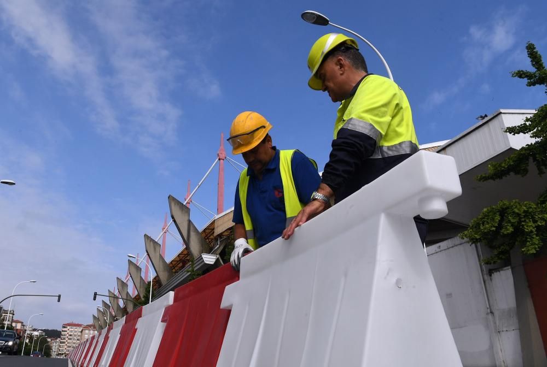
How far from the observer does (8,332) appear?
2434 cm

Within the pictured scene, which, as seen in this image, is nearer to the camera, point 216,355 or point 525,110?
point 216,355

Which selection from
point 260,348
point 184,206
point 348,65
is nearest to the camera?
point 260,348

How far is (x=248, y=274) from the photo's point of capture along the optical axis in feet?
6.73

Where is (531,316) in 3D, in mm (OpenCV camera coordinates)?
(4403, 2269, 6922)

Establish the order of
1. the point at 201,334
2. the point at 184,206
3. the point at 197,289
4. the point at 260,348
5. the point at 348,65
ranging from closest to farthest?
1. the point at 260,348
2. the point at 348,65
3. the point at 201,334
4. the point at 197,289
5. the point at 184,206

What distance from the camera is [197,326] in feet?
8.78

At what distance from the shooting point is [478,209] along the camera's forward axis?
12062 mm

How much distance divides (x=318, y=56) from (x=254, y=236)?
54.1 inches

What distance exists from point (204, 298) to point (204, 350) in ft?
1.40

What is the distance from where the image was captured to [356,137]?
1.67m

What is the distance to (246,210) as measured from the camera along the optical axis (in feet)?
9.71

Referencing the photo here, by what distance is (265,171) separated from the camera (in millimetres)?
2809

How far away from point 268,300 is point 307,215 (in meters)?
0.41

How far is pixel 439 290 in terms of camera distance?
9.24m

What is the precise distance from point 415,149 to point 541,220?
19.9 feet

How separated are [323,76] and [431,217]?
126 centimetres

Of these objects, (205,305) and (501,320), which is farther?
(501,320)

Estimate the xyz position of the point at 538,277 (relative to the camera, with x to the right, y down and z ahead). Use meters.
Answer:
(4.54, 1.62, 6.96)

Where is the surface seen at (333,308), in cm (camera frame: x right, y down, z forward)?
(18, 37, 121)

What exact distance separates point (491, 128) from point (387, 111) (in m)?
7.82

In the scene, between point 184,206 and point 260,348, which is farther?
point 184,206

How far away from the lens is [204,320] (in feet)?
8.50
